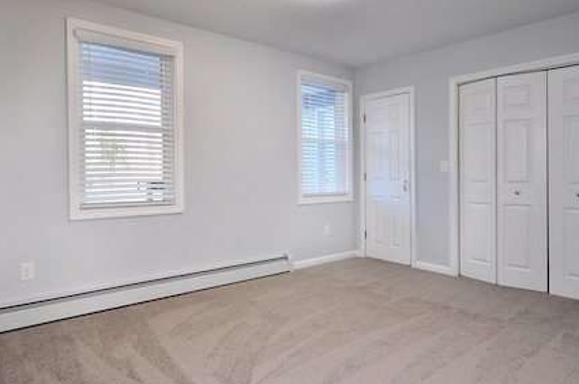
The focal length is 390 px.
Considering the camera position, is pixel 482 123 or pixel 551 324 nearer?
pixel 551 324

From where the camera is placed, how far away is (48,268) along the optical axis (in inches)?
113

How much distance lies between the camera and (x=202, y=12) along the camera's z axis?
336 centimetres

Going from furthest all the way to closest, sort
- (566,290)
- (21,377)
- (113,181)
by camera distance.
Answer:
(566,290)
(113,181)
(21,377)

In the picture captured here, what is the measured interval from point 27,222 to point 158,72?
1.68 meters

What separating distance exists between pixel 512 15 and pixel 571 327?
2643 millimetres

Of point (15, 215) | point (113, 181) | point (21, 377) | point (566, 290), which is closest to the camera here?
point (21, 377)

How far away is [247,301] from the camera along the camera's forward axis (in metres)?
3.45

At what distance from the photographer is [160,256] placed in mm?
3524

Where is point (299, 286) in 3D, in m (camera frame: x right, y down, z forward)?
(0.08, 0.93, 3.95)

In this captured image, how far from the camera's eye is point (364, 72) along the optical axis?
5293 mm

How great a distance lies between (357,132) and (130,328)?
12.4ft

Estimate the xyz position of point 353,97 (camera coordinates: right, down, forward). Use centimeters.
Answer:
(85, -129, 538)

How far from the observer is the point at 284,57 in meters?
4.52

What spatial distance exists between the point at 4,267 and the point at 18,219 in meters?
0.35

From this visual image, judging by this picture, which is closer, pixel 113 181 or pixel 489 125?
pixel 113 181

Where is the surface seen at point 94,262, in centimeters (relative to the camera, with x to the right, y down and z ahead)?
(-161, 57, 312)

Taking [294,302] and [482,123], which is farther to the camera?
[482,123]

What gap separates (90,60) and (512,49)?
13.0ft

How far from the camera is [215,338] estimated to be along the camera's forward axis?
2.70 metres

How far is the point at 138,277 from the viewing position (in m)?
3.38

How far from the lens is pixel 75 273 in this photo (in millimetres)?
3020

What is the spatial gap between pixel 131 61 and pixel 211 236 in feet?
5.89
